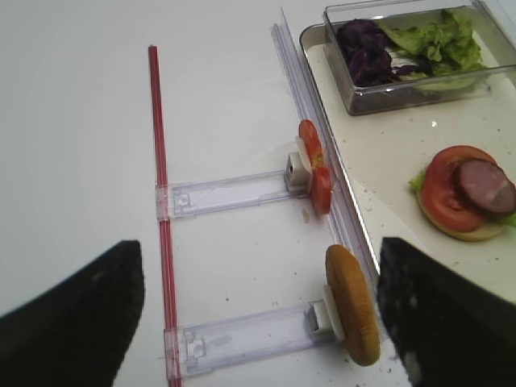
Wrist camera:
Is the tomato slice at (321, 181) to the gripper's left or to its right?
right

Would a 9.3cm advance of the TCP along its approach vector fall short of the red strip?
yes

Teleop check — nudging the hand 12cm forward, would it still be short of the tomato slice at (321, 181)?
yes

To center the gripper on the red strip, go left or right?
left

